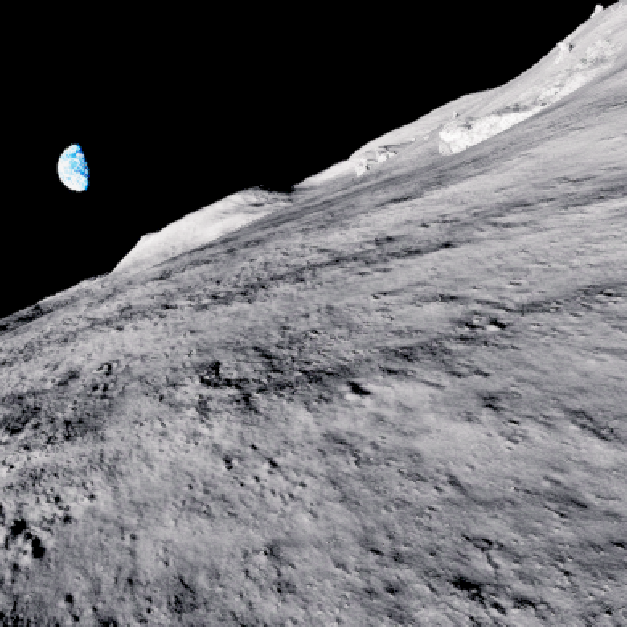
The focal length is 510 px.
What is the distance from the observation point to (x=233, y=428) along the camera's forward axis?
18.2m

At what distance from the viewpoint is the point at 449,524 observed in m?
11.7

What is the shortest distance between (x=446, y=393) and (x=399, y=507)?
489cm

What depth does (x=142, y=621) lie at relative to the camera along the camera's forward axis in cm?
1127

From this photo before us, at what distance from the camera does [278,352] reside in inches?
930

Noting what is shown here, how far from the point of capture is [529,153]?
147 feet

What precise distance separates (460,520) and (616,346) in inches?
313

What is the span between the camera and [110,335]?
4094cm

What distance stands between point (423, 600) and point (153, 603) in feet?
19.5

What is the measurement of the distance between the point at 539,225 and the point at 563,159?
1335 centimetres

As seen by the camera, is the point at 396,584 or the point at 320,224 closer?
the point at 396,584

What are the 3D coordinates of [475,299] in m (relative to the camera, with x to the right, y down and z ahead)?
(6.45, -0.62, 22.24)

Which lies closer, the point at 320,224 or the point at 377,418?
the point at 377,418

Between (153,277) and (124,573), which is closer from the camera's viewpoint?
(124,573)

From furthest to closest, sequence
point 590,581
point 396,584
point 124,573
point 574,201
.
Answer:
1. point 574,201
2. point 124,573
3. point 396,584
4. point 590,581

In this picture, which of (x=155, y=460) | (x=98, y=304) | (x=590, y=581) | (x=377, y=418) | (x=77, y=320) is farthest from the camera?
(x=98, y=304)

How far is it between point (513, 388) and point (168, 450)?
11.4 meters

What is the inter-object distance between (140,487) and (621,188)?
89.7 feet

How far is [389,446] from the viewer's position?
582 inches

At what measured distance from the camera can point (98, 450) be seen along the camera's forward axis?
65.0 ft

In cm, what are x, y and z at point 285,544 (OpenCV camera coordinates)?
(-75, 535, 1236)

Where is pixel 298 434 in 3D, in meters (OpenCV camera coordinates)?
(-0.60, 3.81, 16.63)

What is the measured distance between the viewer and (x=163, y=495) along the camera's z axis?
50.9ft
